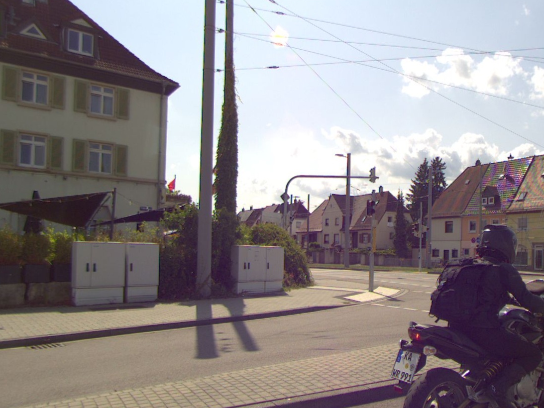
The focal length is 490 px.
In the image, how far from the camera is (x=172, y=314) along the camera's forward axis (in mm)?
10383

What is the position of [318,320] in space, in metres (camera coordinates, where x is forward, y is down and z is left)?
(9.66, 2.25, -0.94)

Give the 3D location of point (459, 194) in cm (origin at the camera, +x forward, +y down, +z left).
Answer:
(5979, -116, -2370)

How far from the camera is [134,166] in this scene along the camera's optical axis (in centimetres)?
2846

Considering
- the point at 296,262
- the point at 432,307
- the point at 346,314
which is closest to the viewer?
the point at 432,307

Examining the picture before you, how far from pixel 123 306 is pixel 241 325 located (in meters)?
3.61

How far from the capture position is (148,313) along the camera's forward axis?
10.5 m

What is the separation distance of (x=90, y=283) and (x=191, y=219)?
10.8 feet

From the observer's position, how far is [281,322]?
9.66 metres

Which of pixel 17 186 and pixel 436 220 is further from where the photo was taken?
pixel 436 220

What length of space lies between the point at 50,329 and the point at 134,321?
4.81 ft

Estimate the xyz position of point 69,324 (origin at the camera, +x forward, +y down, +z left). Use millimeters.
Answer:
(9217, 2115, 3622)

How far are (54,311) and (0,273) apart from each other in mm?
2070

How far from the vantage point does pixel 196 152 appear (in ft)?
47.2

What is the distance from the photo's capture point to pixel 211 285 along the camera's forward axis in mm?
14206

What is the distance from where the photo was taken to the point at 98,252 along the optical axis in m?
12.6

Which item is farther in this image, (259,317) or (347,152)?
(347,152)

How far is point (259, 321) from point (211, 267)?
586 centimetres

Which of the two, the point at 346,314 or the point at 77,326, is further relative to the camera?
the point at 346,314

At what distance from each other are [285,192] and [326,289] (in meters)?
11.7

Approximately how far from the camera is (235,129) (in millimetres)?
17350

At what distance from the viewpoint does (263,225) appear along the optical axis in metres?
19.8

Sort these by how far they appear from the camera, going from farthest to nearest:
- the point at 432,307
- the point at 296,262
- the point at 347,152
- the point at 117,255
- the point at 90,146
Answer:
1. the point at 347,152
2. the point at 90,146
3. the point at 296,262
4. the point at 117,255
5. the point at 432,307
